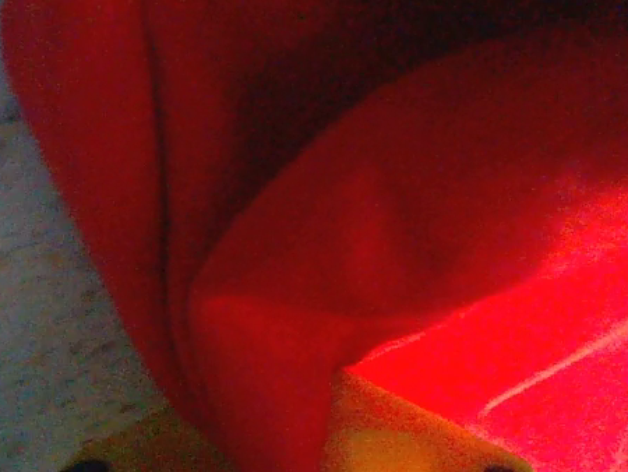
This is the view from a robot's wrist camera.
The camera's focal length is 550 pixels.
[INFO] the surface at x=106, y=189 depth (from camera): 5.9 centimetres.
[INFO] camera depth of the surface at x=392, y=35: 6.6 centimetres.
[INFO] sensor-to-surface at x=52, y=386 distance: 7.0 centimetres.
[INFO] the surface at x=60, y=243 observed depth: 6.2 centimetres.
[INFO] the surface at x=355, y=81 z-depth: 6.8 centimetres.
[INFO] the surface at x=103, y=320 camera distance: 7.1 centimetres.
[INFO] the surface at x=95, y=215 camera distance: 6.0 centimetres.
